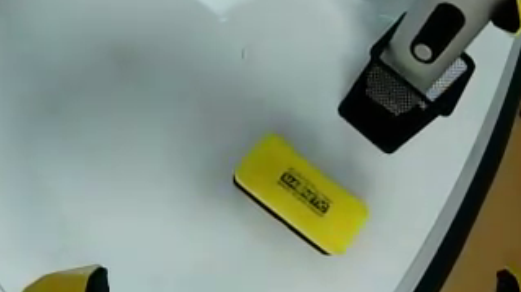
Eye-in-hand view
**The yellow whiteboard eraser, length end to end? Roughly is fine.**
4 inches.

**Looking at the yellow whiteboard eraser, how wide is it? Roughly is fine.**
2 inches.

